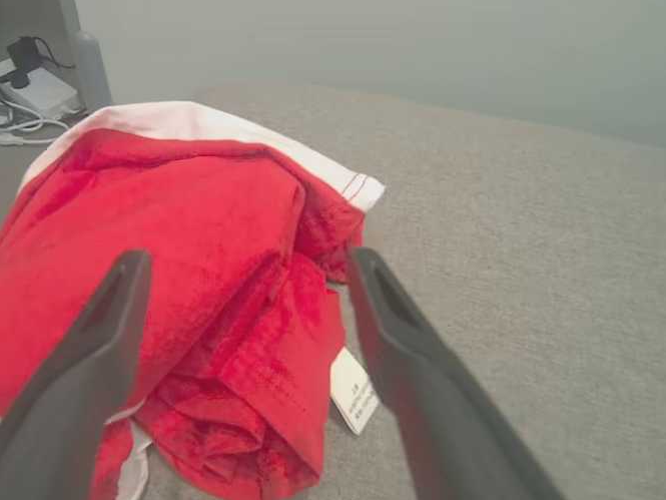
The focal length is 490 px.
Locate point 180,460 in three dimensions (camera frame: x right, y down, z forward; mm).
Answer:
(-65, 90, 206)

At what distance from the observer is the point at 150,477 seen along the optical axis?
0.212 metres

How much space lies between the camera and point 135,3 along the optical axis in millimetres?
641

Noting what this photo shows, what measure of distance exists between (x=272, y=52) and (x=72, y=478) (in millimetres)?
687

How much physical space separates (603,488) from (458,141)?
251 mm

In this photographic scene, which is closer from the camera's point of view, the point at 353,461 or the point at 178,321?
the point at 178,321

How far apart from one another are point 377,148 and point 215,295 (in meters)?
0.233

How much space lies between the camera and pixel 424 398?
0.074 meters

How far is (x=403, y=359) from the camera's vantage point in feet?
0.263

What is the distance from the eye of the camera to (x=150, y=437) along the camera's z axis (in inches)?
8.11

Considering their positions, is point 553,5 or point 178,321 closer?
point 178,321

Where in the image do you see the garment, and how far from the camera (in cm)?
(175, 278), 17.3 cm

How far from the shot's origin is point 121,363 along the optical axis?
80 millimetres

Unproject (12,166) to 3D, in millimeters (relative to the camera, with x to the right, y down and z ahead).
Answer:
(-586, -152, 819)

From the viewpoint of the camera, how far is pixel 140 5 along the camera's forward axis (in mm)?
642

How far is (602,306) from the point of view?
296 millimetres

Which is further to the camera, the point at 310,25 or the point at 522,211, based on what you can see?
the point at 310,25

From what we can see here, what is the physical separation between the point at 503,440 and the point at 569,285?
261mm
